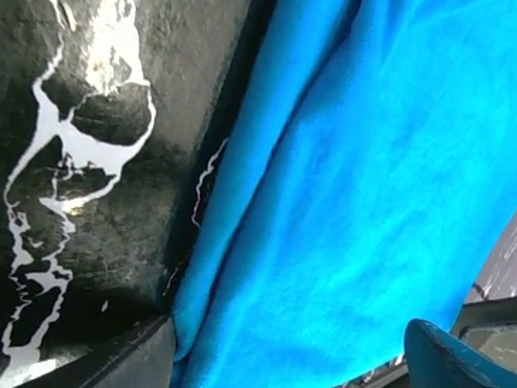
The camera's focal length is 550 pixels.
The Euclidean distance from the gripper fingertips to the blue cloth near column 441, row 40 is 9.2 cm.
